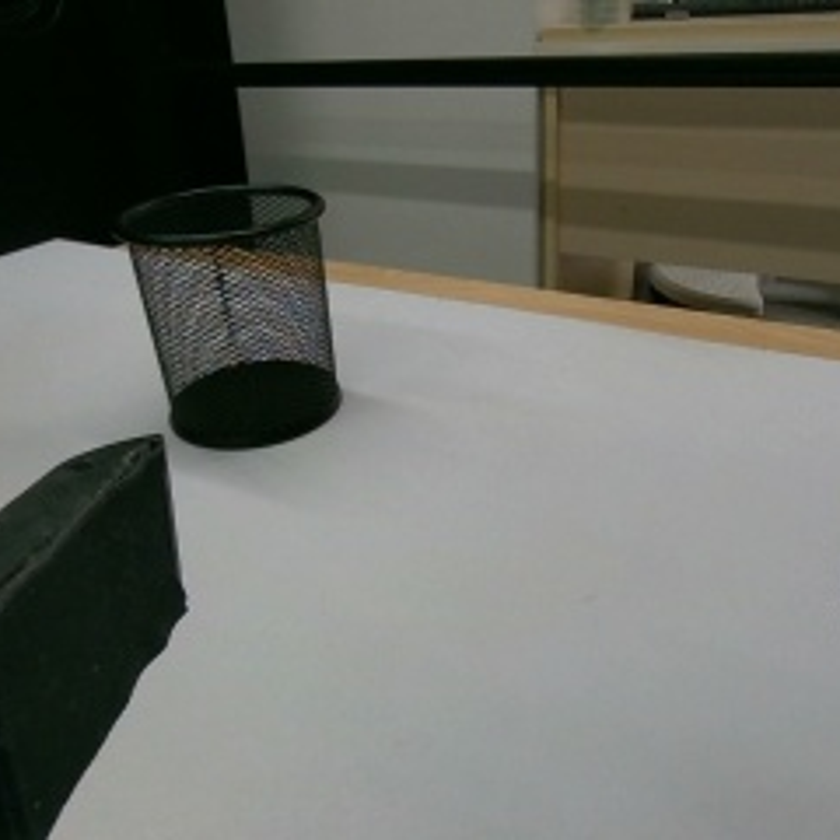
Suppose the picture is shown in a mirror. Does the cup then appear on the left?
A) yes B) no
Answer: B
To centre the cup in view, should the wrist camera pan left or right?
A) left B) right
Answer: A
